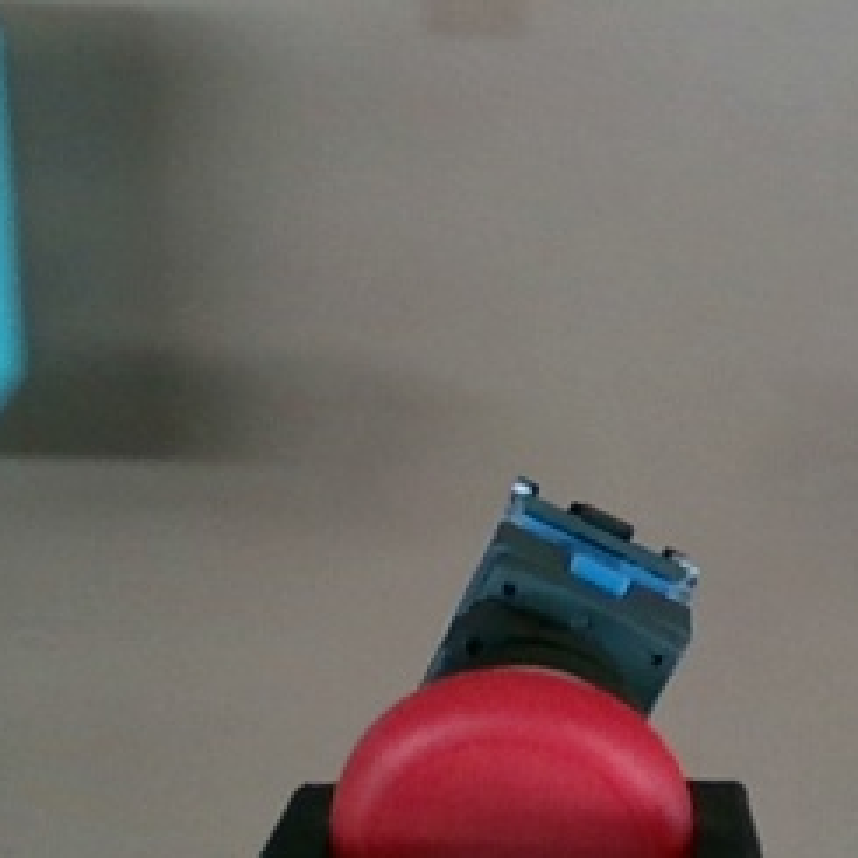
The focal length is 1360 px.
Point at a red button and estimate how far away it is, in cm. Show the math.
Pixel: (513, 824)
Edge pixels: (334, 845), (688, 845)
Apparent span = 688 − 334 = 354 px
Actual span ≈ 3.7 cm
Depth = focal length × actual span ÷ apparent span = 1360 × 3.7 ÷ 354 = 14.2 cm
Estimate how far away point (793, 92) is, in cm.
33.0
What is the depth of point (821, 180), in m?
0.336
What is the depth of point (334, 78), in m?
0.322
